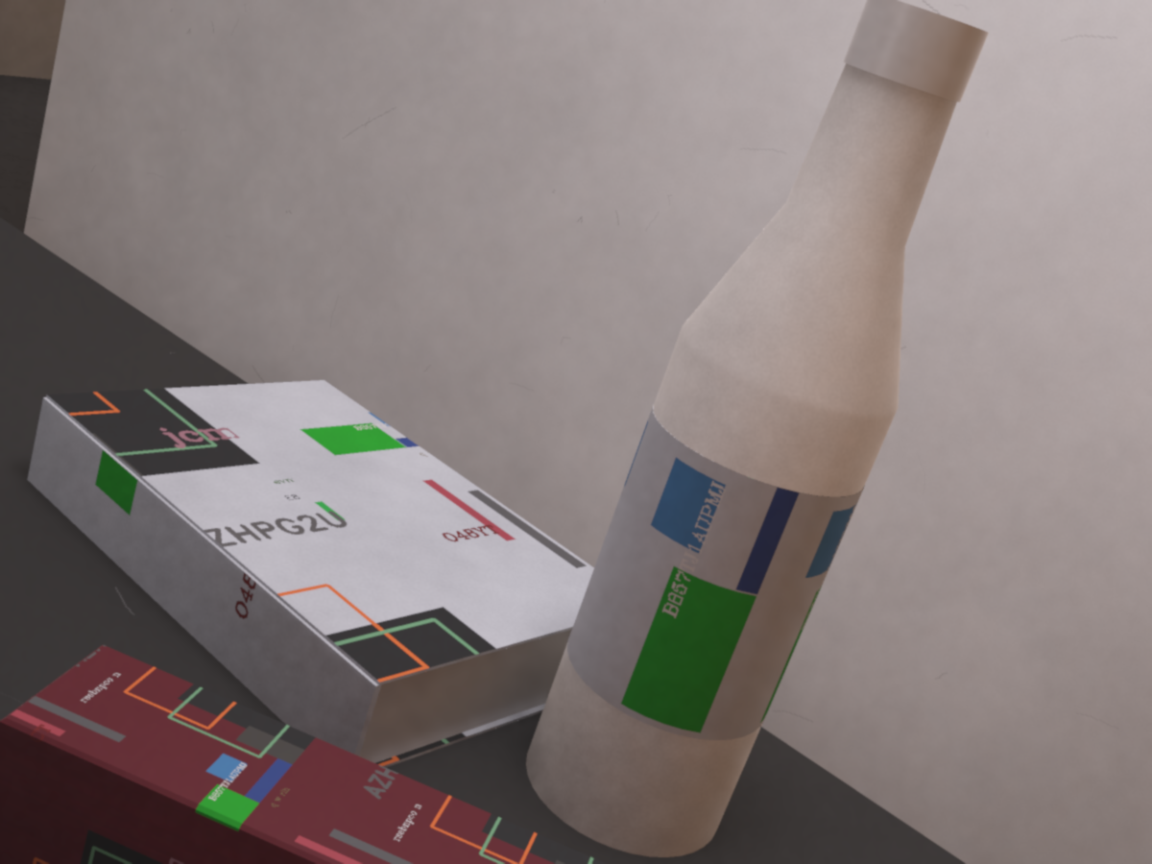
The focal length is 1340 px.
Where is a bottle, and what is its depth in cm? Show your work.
Location: (752, 464)
Opposite edges: (659, 387), (872, 466)
Apparent size = √((872 − 659)² + (466 − 387)²) = 227 px
True size ≈ 5.8 cm
Depth = focal length × true size ÷ apparent size = 1340 × 5.8 ÷ 227 = 34.2 cm
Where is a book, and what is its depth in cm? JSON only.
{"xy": [319, 557], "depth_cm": 40.2}
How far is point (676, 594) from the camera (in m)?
0.346
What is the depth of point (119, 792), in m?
0.265
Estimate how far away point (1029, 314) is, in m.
0.591
